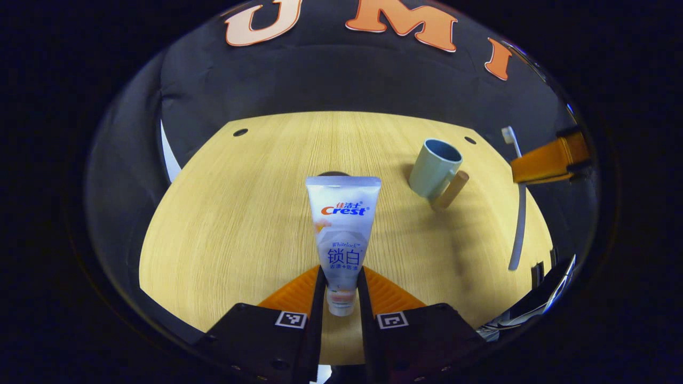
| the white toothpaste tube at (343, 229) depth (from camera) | 10.0 centimetres |
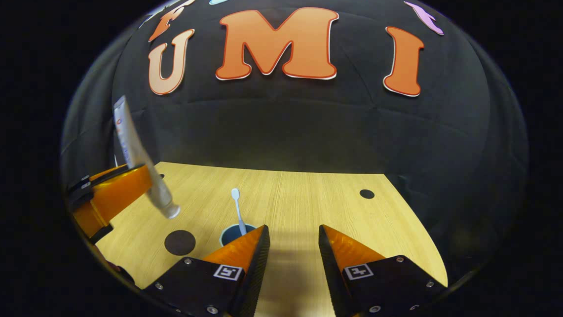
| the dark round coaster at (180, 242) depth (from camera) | 27.4 centimetres |
